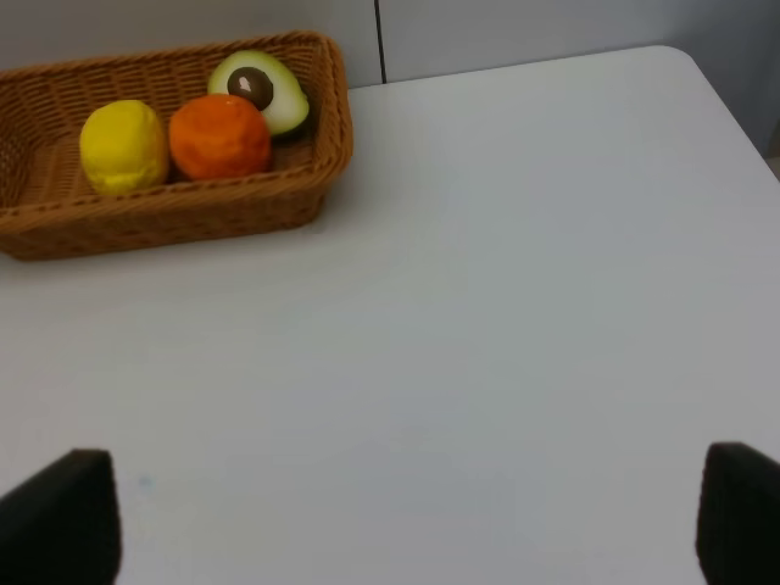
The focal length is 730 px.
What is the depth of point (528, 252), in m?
0.513
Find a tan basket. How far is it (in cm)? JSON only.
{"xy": [160, 219], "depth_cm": 51.2}
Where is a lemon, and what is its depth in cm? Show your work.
Location: (123, 146)
Opposite edges: (80, 154), (165, 139)
Size in pixels = sqrt((165 - 80)^2 + (154 - 139)^2) = 86 px
Real size ≈ 5.9 cm
Distance from the camera = focal length * real size / size in pixels = 730 * 5.9 / 86 = 50.1 cm
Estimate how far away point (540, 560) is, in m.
0.371
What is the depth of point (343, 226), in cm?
54.9
